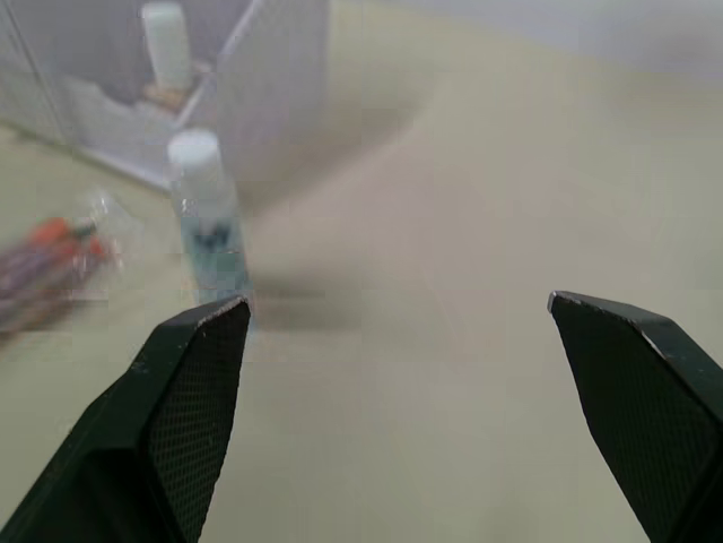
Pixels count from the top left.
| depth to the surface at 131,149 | 0.31 meters |
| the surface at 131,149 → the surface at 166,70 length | 0.07 meters |
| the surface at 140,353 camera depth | 0.07 meters |
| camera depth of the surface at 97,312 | 0.26 meters |
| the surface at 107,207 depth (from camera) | 0.32 meters |
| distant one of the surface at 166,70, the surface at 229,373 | The surface at 166,70 |
